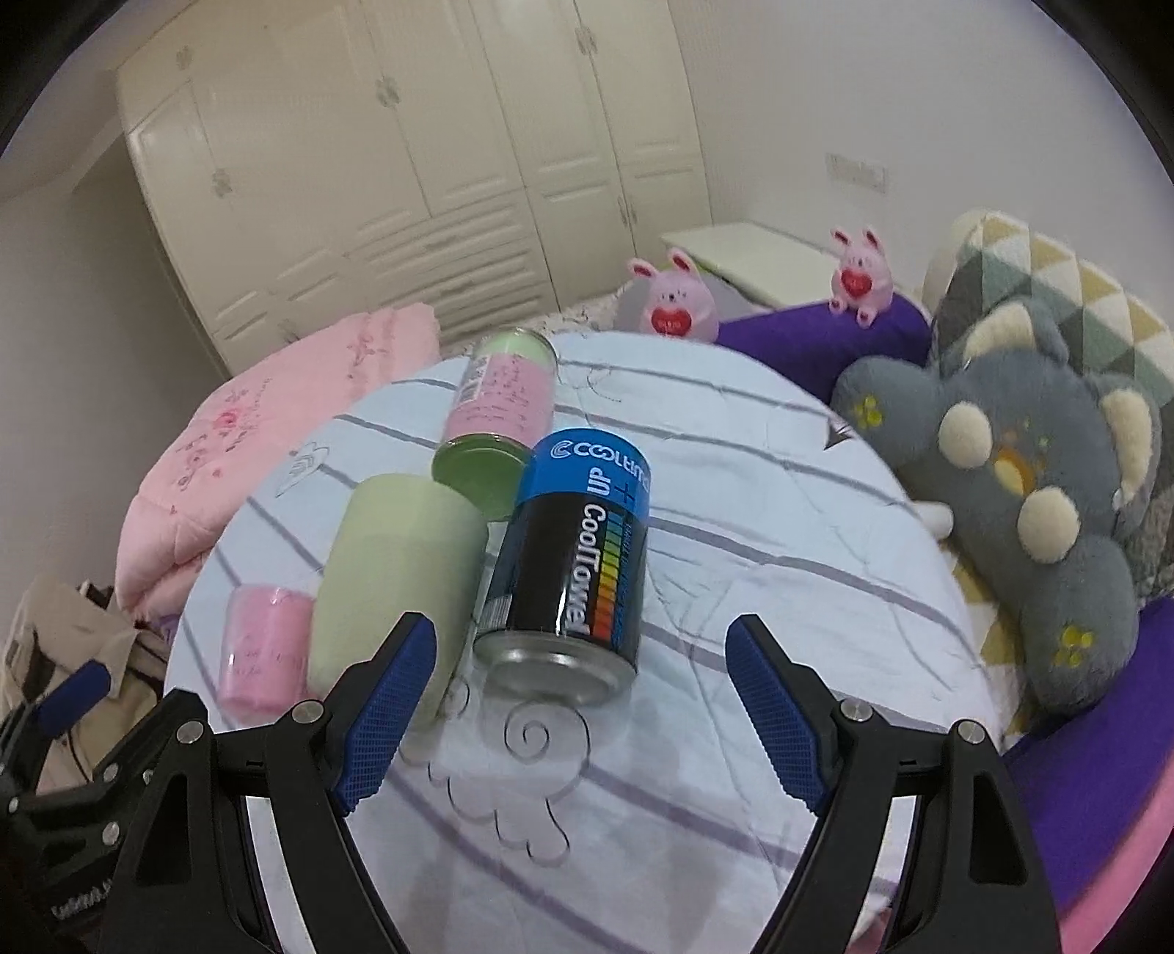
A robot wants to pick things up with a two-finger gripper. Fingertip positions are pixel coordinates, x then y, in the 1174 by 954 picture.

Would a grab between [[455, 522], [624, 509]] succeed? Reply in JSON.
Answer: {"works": false, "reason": "finger_hits_object"}

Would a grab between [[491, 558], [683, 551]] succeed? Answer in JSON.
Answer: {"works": true}

